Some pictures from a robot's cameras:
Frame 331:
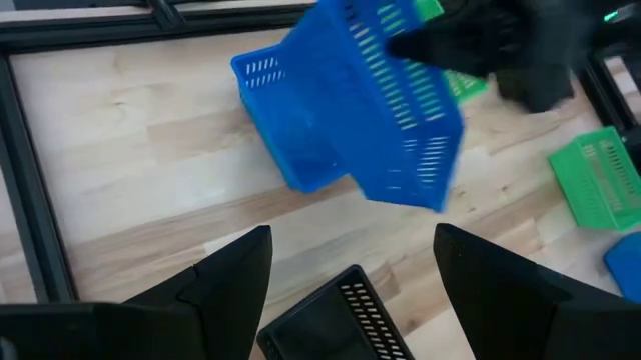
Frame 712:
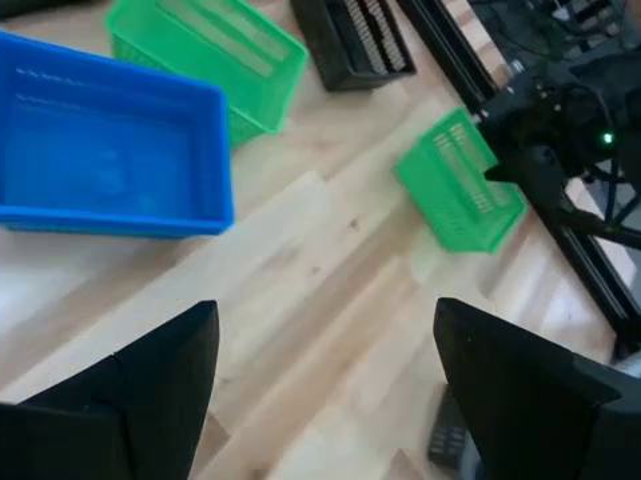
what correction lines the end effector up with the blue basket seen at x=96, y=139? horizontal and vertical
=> Move 15.6 centimeters to the left and 1.9 centimeters up.
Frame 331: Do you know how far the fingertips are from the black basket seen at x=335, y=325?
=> I'd put it at 26.8 centimeters.
